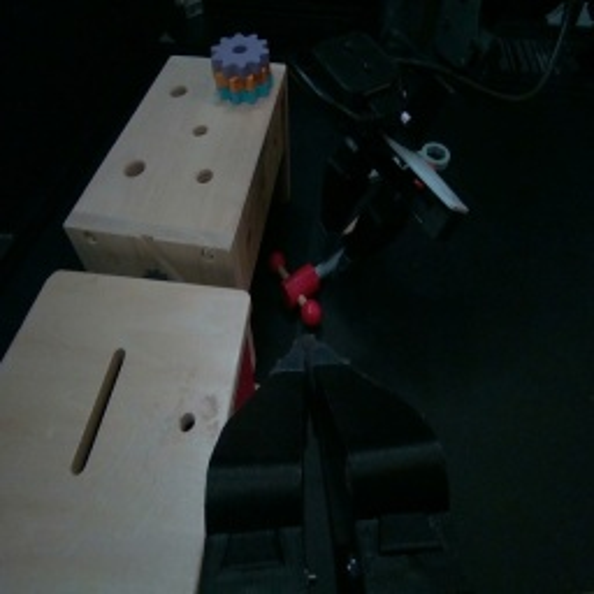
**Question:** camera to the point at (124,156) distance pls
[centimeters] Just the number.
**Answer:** 30.4

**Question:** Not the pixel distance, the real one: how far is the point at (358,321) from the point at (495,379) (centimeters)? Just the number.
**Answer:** 12.4

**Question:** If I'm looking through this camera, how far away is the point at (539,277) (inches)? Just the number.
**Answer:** 14.5

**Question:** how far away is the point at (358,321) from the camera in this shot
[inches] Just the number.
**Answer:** 13.6

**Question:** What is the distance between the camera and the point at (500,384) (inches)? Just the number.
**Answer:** 12.3

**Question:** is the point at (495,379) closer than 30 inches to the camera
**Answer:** Yes

